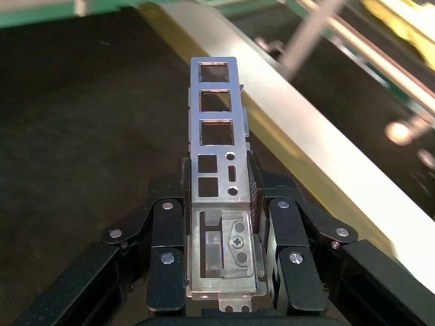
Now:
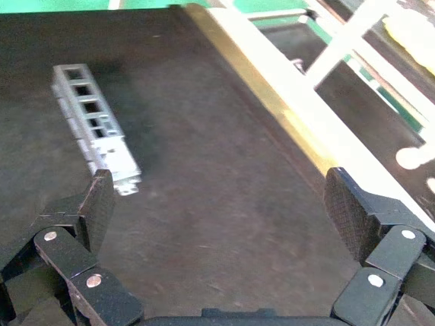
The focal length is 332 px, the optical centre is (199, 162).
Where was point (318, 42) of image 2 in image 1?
[298, 22]
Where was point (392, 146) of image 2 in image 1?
[381, 121]
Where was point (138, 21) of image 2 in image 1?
[83, 29]
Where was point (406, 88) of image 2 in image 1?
[387, 64]
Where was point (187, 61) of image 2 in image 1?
[139, 68]
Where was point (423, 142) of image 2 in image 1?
[413, 113]
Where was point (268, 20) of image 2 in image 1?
[244, 3]
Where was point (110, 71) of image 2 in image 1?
[54, 89]
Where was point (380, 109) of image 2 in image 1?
[366, 85]
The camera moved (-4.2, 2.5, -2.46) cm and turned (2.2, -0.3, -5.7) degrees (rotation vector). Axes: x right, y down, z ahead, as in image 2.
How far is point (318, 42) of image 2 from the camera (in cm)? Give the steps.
In image 1: (298, 22)
Lens distortion: small
Without the rotation = (298, 22) rotated by (-2.2, 0.3, 5.7) degrees = (311, 47)
Shift in x = 311 − 318 = -7 px, too small to triangulate
Depth by eye ≈ 156.8 cm
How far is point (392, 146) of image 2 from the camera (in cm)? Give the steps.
In image 1: (381, 121)
Lens distortion: small
Without the rotation = (381, 121) rotated by (-2.2, 0.3, 5.7) degrees = (385, 152)
Shift in x = 385 − 392 = -7 px, too small to triangulate
Depth by eye ≈ 130.6 cm
